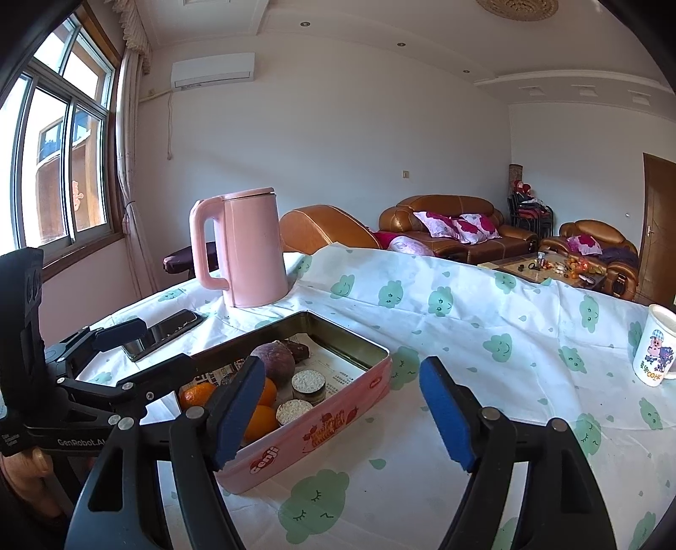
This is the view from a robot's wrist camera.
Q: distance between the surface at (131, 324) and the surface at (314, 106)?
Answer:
~271.2cm
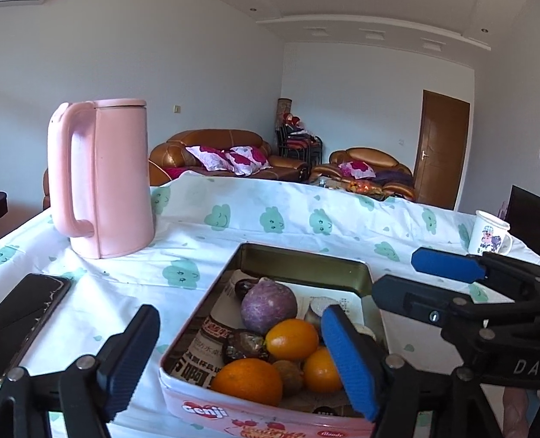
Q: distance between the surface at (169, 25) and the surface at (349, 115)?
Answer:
~317.1cm
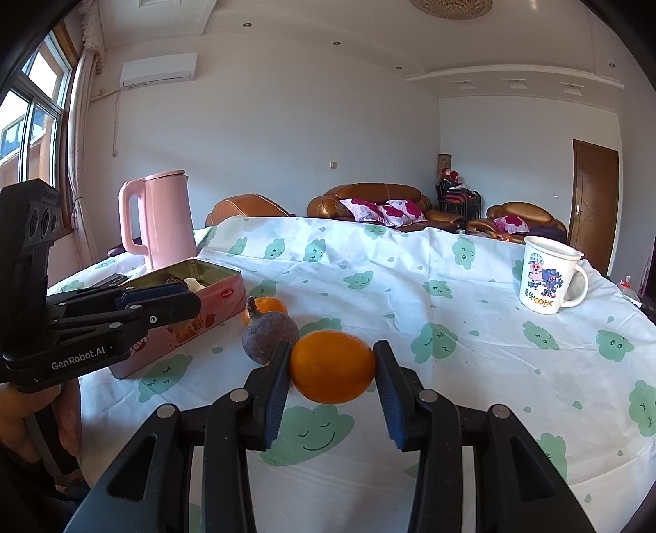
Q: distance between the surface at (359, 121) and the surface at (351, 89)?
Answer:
~49.0cm
